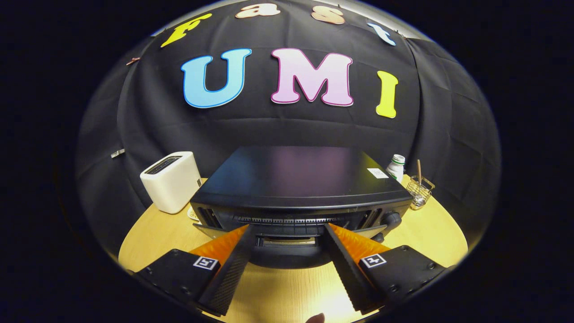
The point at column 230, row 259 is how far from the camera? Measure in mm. Close to 75 mm.
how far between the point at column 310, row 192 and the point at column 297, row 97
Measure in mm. I get 502 mm.
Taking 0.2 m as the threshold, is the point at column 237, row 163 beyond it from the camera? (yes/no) Yes
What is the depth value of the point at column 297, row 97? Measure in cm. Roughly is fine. The point at column 297, row 97 sits about 53 cm away.
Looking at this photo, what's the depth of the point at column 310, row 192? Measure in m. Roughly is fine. I'd say 0.19 m.
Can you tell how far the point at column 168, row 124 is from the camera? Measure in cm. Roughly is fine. Depth: 47 cm.
